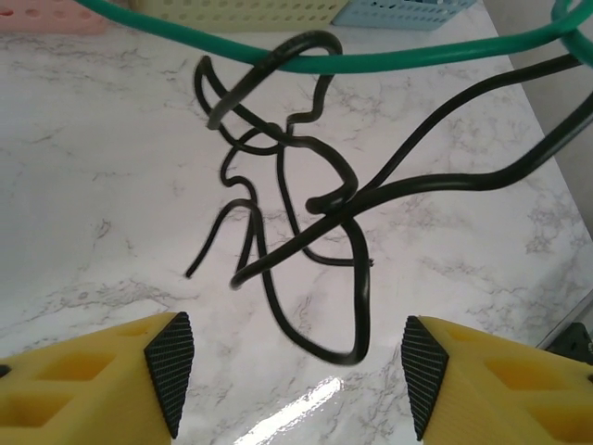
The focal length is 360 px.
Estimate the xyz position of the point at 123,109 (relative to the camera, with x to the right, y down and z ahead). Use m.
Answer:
(-0.127, -0.083, 0.267)

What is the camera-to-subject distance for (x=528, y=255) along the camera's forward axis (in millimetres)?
466

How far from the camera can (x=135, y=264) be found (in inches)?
9.64

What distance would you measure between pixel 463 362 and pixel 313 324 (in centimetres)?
23.5

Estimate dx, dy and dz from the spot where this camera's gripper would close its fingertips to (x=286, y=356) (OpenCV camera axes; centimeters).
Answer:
(-0.7, 7.4, 18.3)

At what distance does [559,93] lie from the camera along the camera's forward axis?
1.947ft

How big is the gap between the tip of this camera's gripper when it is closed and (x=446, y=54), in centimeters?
9.2

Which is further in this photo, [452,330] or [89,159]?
[89,159]

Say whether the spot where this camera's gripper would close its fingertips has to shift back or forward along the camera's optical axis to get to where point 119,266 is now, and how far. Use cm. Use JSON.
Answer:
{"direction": "forward", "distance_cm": 14.5}

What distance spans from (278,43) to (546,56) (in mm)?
501

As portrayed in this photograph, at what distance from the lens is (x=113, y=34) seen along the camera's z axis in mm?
278

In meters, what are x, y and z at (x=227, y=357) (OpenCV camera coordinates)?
(-0.048, 0.097, 0.258)

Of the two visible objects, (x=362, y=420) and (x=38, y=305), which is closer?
(x=38, y=305)

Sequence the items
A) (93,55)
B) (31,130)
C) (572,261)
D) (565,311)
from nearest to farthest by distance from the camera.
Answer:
(31,130) < (93,55) < (565,311) < (572,261)

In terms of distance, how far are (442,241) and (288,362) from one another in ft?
0.73

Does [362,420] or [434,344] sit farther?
[362,420]

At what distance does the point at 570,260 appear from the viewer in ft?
1.68

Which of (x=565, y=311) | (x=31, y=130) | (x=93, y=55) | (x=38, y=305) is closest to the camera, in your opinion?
(x=38, y=305)

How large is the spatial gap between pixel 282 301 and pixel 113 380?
9.08 inches

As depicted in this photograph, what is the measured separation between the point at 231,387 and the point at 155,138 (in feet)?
0.62

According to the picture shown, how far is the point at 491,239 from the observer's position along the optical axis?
17.22 inches

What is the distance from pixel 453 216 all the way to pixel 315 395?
0.839ft

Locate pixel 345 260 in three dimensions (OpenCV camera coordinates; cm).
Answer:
(4.5, 3.4, 32.6)

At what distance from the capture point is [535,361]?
2.71 inches

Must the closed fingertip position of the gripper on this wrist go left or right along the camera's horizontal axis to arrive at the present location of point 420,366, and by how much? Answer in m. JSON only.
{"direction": "right", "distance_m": 0.028}

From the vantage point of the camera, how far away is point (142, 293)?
242 mm

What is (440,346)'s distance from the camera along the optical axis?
0.243 ft
